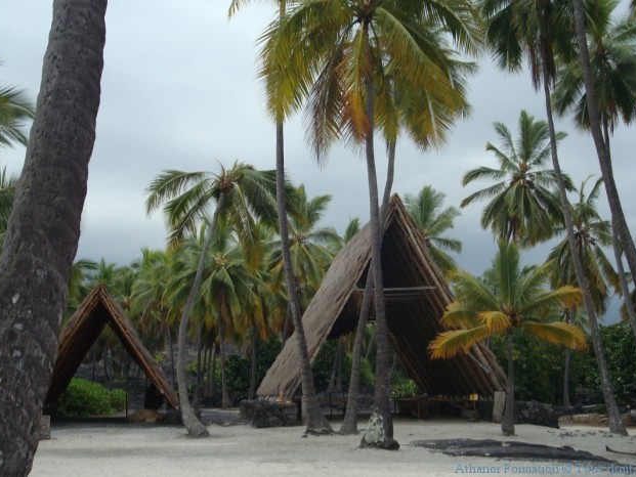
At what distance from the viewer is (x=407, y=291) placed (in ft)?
71.3

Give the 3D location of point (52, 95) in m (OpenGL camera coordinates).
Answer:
(-1.74, 0.94, -4.62)

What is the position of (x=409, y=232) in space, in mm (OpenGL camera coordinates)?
(2732, 168, -20802)

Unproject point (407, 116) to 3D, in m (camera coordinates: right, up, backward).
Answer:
(2.05, 2.81, -15.93)

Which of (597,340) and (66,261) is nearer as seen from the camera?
(66,261)

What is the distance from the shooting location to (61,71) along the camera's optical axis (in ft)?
15.3

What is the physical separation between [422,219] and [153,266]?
60.2ft

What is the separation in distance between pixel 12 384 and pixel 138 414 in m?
21.1

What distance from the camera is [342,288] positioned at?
67.0 feet

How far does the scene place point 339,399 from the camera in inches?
1105

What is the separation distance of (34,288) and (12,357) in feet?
1.38

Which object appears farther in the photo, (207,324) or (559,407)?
(207,324)

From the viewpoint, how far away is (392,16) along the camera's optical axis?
1292cm

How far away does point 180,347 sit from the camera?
18729 millimetres

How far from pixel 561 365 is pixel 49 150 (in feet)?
107

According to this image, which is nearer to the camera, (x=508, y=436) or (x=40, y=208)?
(x=40, y=208)

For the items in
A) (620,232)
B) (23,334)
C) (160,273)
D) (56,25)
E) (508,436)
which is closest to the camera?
(23,334)

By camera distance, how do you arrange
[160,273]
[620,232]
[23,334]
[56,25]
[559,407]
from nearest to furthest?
[23,334] → [56,25] → [620,232] → [559,407] → [160,273]

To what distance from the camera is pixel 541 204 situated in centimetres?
2847

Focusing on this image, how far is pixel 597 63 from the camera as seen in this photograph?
18784 mm

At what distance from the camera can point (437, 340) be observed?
16.8 m

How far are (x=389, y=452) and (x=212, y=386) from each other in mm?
32779

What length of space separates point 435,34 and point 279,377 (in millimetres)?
11191
